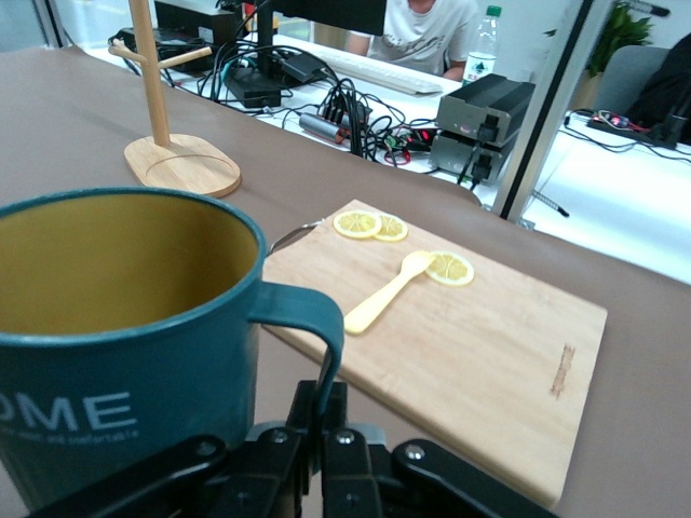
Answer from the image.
the surface at <153, 484> depth (from camera) (metres): 0.098
Euclidean distance the surface at <180, 385> to the surface at <161, 329> (metres): 0.018
further back: the surface at <180, 385> or the surface at <357, 352>: surface at <357, 352>
lens-to-surface at <8, 223> distance (metres): 0.121
the surface at <161, 329> distance from lens (metres): 0.087
viewer distance to the surface at <209, 413> (metres): 0.110
